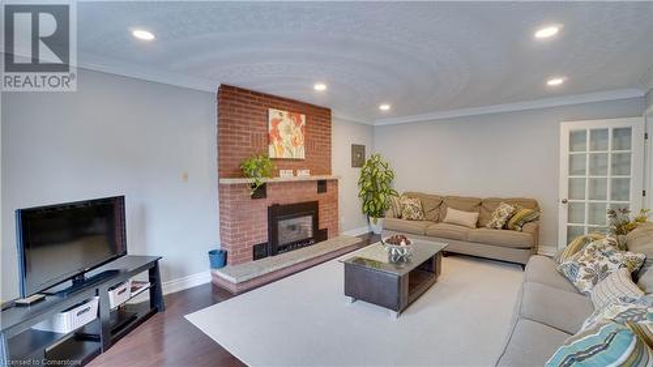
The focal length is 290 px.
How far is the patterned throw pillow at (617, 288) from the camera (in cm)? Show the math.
Endpoints: (593, 306), (643, 291)
Actual size ~ 32.7 cm
Apparent size = sqrt((643 - 593)**2 + (306 - 291)**2) = 52 px
Distance = focal length * actual size / apparent size = 290 * 32.7 / 52 = 182.4 cm
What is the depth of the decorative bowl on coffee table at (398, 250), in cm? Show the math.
Endpoints: (382, 244), (411, 244)
Actual size ~ 29.0 cm
Apparent size = 411 - 382 = 29 px
Distance = focal length * actual size / apparent size = 290 * 29.0 / 29 = 290.0 cm
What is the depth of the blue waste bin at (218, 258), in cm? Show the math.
Endpoints: (217, 249), (217, 269)
Actual size ~ 24.5 cm
Apparent size = 269 - 249 = 20 px
Distance = focal length * actual size / apparent size = 290 * 24.5 / 20 = 355.2 cm
